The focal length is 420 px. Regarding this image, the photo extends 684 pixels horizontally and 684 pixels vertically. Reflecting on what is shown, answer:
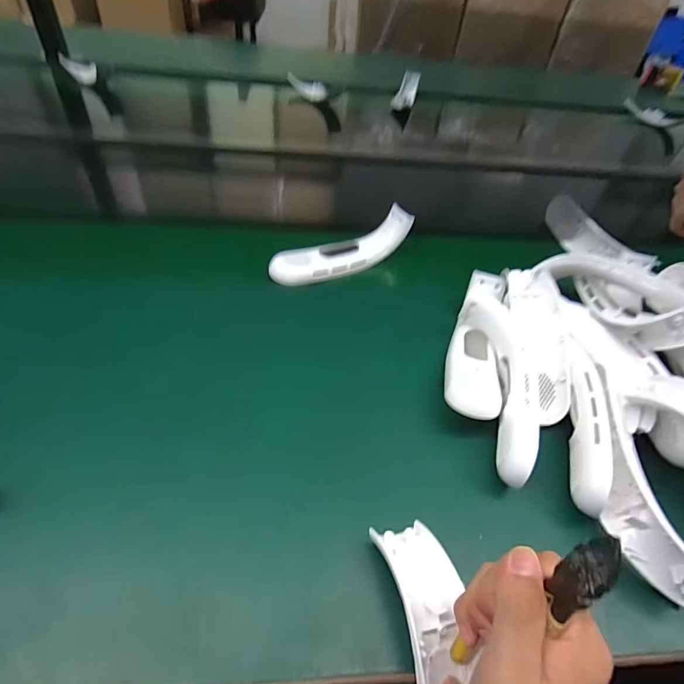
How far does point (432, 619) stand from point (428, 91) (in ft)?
6.159

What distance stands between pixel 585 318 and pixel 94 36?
4.794 ft

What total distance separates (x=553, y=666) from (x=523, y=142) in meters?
2.049

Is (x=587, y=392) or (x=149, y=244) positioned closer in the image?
(x=587, y=392)

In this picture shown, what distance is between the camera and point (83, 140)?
1.273 metres

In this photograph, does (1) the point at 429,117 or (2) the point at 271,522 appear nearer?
(2) the point at 271,522

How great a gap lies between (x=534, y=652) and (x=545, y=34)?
2.001m

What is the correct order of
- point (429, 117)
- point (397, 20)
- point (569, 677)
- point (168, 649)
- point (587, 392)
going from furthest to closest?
1. point (429, 117)
2. point (397, 20)
3. point (587, 392)
4. point (168, 649)
5. point (569, 677)

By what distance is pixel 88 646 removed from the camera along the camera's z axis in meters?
0.264

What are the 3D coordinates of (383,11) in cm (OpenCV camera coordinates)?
(14.4, -115.2, 146.6)

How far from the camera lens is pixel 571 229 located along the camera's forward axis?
0.670 meters

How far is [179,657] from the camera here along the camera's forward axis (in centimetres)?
26.5

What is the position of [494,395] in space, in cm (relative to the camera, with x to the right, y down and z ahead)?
(14.1, 5.0, 39.2)

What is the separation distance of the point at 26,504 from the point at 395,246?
478 millimetres

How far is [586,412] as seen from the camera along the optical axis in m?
0.376

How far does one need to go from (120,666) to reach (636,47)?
2.233 meters

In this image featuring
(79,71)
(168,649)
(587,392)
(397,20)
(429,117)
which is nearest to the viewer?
(168,649)

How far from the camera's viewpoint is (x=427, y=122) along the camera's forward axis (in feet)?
5.992

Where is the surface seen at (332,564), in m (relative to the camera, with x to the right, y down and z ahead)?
(-0.007, 0.169, 0.322)

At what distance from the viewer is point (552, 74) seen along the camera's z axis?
5.477 feet

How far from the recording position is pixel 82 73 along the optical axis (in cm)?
100.6

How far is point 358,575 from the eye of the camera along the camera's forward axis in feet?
1.036

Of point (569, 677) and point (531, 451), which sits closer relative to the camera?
point (569, 677)
